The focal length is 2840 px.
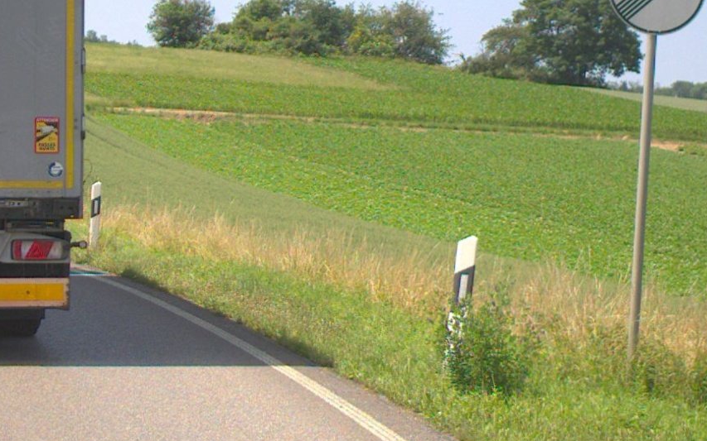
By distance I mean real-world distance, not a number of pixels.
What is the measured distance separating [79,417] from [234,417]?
2.86 ft

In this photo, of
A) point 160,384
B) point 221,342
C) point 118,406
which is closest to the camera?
point 118,406

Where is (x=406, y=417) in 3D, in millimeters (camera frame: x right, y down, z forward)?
(300, 1108, 16140)

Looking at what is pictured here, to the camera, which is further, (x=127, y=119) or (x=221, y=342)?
(x=221, y=342)

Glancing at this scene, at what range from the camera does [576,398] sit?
51.9ft

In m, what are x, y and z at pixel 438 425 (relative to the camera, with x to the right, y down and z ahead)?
(0.47, 1.13, 15.78)

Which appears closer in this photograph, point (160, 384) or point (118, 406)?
point (118, 406)

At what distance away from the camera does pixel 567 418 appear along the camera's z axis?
49.1ft

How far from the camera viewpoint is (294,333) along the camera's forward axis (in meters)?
22.9

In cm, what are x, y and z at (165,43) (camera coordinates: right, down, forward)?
(-124, -117, 1876)

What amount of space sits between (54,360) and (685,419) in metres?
6.12

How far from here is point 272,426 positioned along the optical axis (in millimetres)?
15535

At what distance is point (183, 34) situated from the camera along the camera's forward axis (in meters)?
18.9

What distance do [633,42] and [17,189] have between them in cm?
435

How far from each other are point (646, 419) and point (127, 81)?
5161 millimetres

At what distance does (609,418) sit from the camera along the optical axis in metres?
14.8

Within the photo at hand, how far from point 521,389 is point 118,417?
2.25m

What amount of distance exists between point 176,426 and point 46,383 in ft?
9.64

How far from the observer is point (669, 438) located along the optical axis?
45.4 feet

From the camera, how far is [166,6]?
1876cm

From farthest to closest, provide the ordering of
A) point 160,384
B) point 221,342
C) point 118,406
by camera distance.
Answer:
point 221,342 → point 160,384 → point 118,406

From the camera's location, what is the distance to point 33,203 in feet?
61.7

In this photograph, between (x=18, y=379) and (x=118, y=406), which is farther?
(x=18, y=379)
